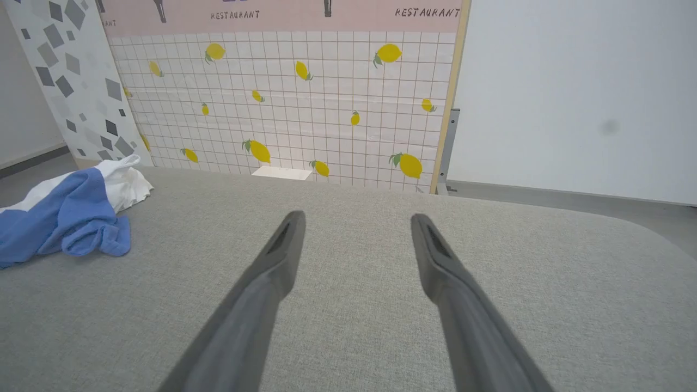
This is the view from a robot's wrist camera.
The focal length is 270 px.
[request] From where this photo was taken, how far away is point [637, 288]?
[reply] 28.3 cm.
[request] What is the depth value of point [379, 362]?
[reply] 21.4 cm.
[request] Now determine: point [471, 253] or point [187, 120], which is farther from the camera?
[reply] Point [187, 120].
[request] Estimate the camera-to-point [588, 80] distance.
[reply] 86.6 cm.
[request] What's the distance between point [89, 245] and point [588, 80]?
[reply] 131.6 cm.
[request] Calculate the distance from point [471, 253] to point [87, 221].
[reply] 47.0 cm.
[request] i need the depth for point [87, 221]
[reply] 31.9 cm.
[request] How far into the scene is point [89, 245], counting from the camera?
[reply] 30.4 cm.
